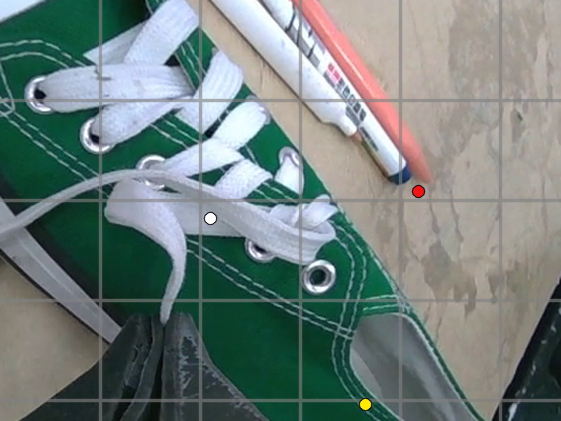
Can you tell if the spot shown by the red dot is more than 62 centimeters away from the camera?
no
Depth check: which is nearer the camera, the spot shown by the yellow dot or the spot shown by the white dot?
spot shown by the white dot
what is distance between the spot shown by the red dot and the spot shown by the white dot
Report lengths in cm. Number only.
18.1
